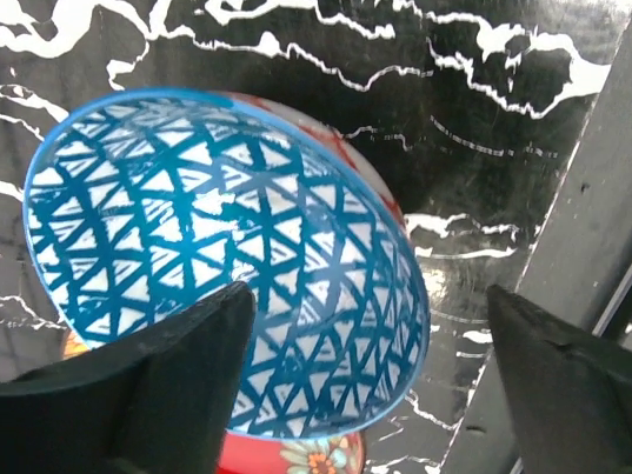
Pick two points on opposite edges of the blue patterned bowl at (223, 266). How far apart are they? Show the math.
Actual size ≈ 11.1 cm
Edges: (39, 146), (418, 370)
Size in the image = √((418 - 39)² + (370 - 146)²) = 440 px
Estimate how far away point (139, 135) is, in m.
0.129
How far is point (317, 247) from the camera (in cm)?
16.9
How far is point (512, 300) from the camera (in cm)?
12.9
